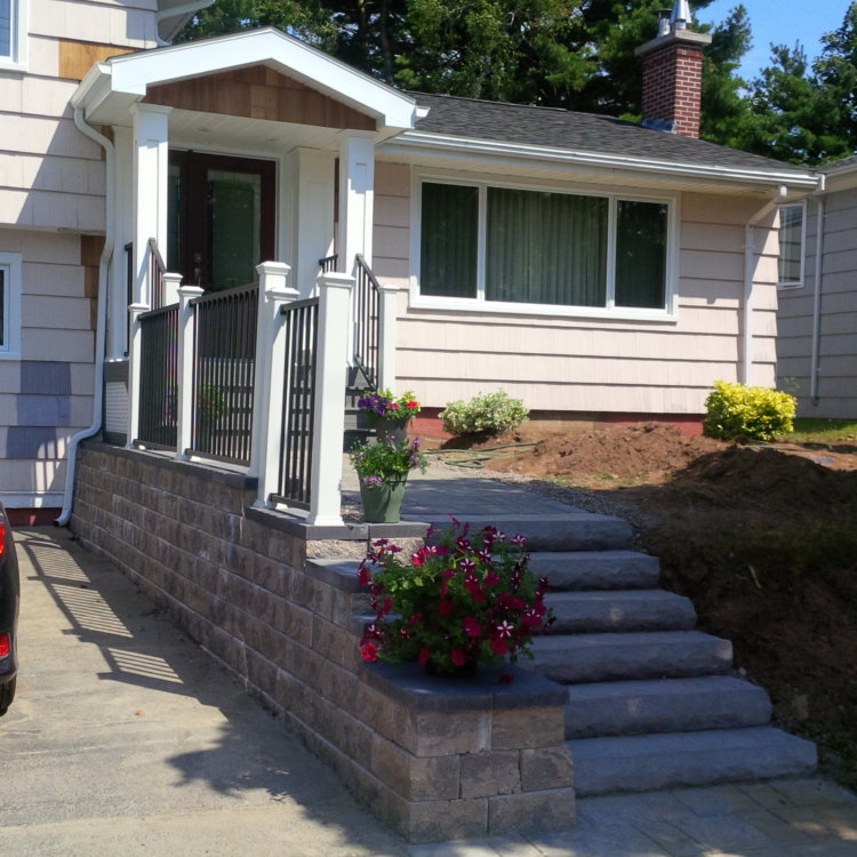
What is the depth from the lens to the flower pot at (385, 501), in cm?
503.5
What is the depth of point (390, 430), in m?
8.469
